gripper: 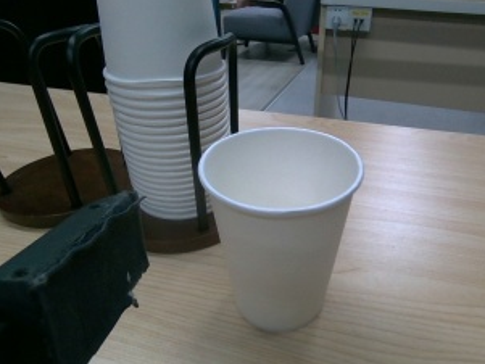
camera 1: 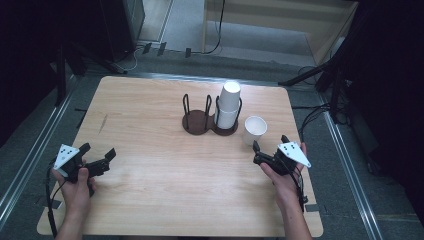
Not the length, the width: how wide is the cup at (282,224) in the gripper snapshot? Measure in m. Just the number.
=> 0.061
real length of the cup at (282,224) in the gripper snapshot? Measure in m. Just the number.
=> 0.101
